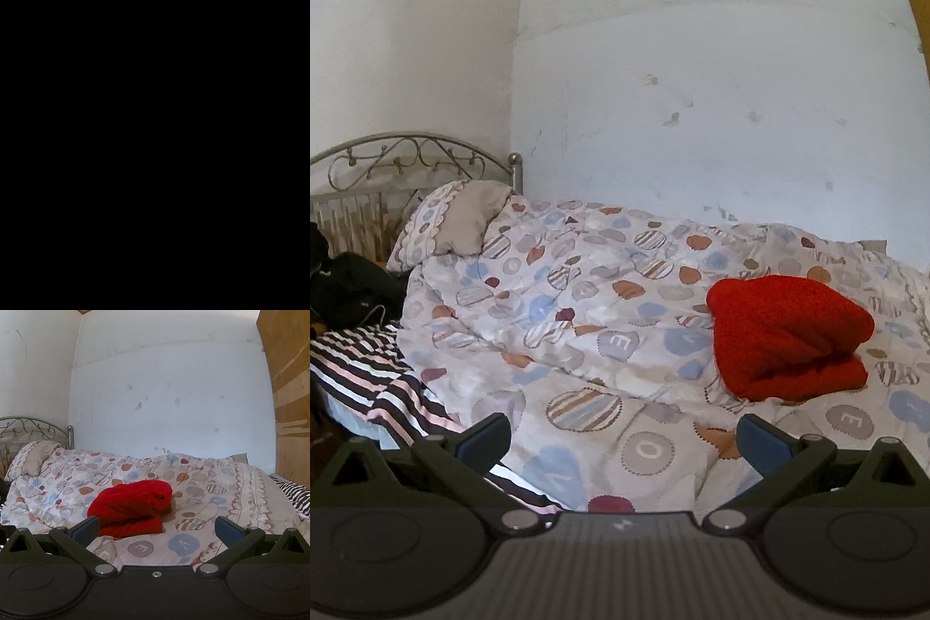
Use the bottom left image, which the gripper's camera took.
Operator: For my depth test, please say which of pixel x=173, y=374 and pixel x=65, y=434 is the farther object.
Robot: As for pixel x=173, y=374 and pixel x=65, y=434, the farther away is pixel x=65, y=434.
Operator: Judging by depth only, is pixel x=169, y=365 nearer to the viewer than pixel x=161, y=540?
Robot: no
Operator: Give the depth of pixel x=190, y=520 relative to the camera. Answer in feet.
Robot: Pixel x=190, y=520 sits 1.5 ft from the camera.
Operator: Find the distance between pixel x=203, y=402 and the camera. Answer in feet.
Robot: In camera coordinates, pixel x=203, y=402 has a depth of 5.3 ft.
